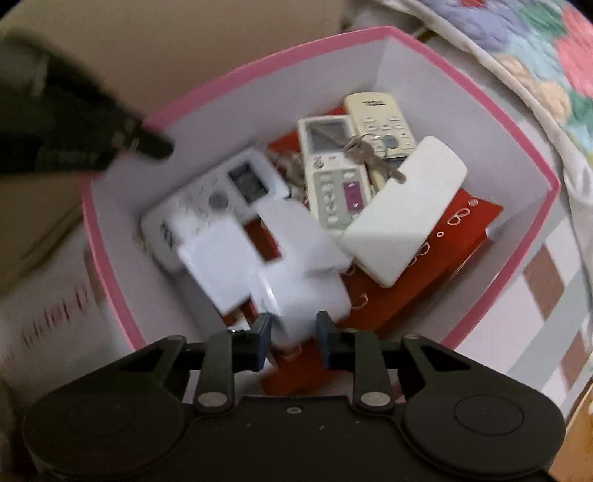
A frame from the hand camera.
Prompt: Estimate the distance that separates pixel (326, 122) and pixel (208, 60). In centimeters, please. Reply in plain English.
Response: Best guess: 13.7 cm.

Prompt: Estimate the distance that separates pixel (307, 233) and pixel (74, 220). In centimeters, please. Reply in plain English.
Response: Best guess: 27.6 cm.

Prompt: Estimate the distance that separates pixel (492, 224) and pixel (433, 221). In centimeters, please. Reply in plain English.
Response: Best guess: 7.6 cm.

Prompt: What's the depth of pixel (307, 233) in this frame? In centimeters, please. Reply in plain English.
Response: Pixel (307, 233) sits about 18.0 cm away.

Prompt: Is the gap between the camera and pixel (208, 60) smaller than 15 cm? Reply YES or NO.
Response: NO.

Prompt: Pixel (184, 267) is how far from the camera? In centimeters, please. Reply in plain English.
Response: 21.0 cm or so.

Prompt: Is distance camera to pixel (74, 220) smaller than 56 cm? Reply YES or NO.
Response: YES.

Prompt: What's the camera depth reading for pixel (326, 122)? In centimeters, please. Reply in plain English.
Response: I'd say 23.3 cm.

